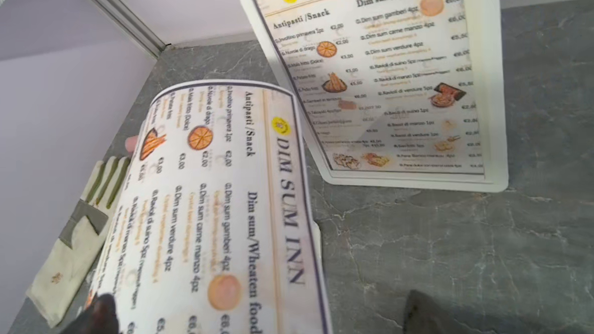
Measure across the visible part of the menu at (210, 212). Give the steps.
Real size ≈ 10.8 cm
Edge pixels: (112, 216), (309, 209)
Apparent size = sqrt((309 - 112)^2 + (216 - 209)^2) = 197 px
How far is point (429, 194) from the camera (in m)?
0.319
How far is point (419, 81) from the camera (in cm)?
25.3
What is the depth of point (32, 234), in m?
0.625
